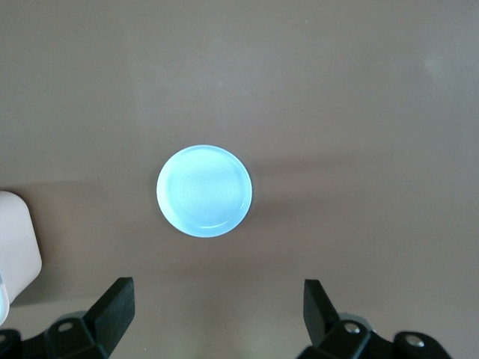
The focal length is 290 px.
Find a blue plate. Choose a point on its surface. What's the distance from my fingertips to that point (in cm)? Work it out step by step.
Where the fingertips would meet: pixel (222, 286), depth ~ 16.4 cm
Blue plate: pixel (204, 190), depth ~ 57.8 cm
Ahead = object depth - fingertip depth = 57.8 - 16.4 = 41.4 cm
Right of the fingertips ~ -6.2 cm
Down from the fingertips ~ -4.1 cm
Distance = sqrt(ahead**2 + right**2 + down**2) = sqrt(41.4**2 + (-6.2)**2 + (-4.1)**2) = 42.1 cm
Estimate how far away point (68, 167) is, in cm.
56.3
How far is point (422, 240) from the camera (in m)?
0.62
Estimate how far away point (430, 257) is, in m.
0.62
